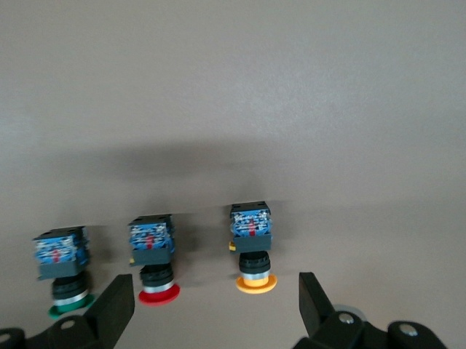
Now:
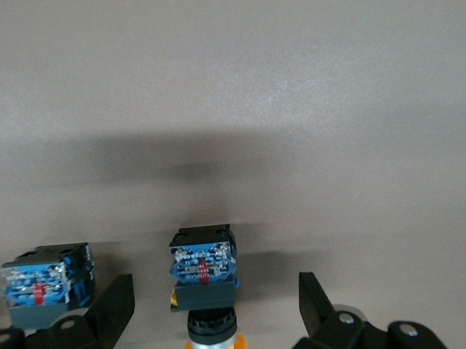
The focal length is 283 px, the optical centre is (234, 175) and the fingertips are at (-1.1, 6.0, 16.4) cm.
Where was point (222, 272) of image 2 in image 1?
[263, 228]
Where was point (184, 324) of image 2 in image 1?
[235, 266]
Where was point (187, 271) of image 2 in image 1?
[242, 227]
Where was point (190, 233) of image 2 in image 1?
[241, 205]
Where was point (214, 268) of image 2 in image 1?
[258, 225]
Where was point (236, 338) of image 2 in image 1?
[269, 273]
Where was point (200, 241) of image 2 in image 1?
[249, 209]
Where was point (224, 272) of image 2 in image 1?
[265, 228]
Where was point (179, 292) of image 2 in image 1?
[236, 241]
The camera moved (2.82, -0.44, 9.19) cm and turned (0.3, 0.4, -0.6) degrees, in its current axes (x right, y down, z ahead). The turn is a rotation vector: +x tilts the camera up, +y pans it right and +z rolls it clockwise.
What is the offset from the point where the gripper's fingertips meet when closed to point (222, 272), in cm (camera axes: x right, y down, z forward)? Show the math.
In image 1: (263, 228)
Lens distortion: small
With the camera's turn undone = (263, 228) rotated by (-0.3, -0.4, 0.6) degrees = (260, 230)
Disparity in y = 230 - 272 = -42 px
Pixels from centre = 230 - 175 = 55 px
Depth = (focal length * move down - pixels from centre * move ahead) / disparity = (283 * (-0.44) - 55 * 9.19) / (-42) = (-124.52 - 505.45) / (-42) = -629.97 / (-42) = 15.0 cm
Right of the camera = (x - centre x) * depth / focal length = (222 - 234) * 15.0 / 283 = -0.6 cm
Down from the camera = (y - centre y) * depth / focal length = (272 - 175) * 15.0 / 283 = 5.1 cm
Offset = (right, down, depth) - fingertips = (-0.6, 5.1, 15.0) - (-1.1, 6.0, 16.4) = (0.5, -0.9, -1.4) cm
Between the fingers? yes
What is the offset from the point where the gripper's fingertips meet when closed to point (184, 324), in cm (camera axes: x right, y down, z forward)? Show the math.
In image 1: (235, 266)
Lens distortion: small
With the camera's turn undone = (235, 266) rotated by (-0.3, -0.4, 0.6) degrees = (232, 268)
Disparity in y = 268 - 324 = -56 px
Pixels from centre = 268 - 175 = 93 px
Depth = (focal length * move down - pixels from centre * move ahead) / disparity = (283 * (-0.44) - 93 * 9.19) / (-56) = (-124.52 - 854.67) / (-56) = -979.19 / (-56) = 17.5 cm
Right of the camera = (x - centre x) * depth / focal length = (184 - 234) * 17.5 / 283 = -3.1 cm
Down from the camera = (y - centre y) * depth / focal length = (324 - 175) * 17.5 / 283 = 9.2 cm
Offset = (right, down, depth) - fingertips = (-3.1, 9.2, 17.5) - (-1.1, 6.0, 16.4) = (-2.0, 3.2, 1.1) cm
Between the fingers? no
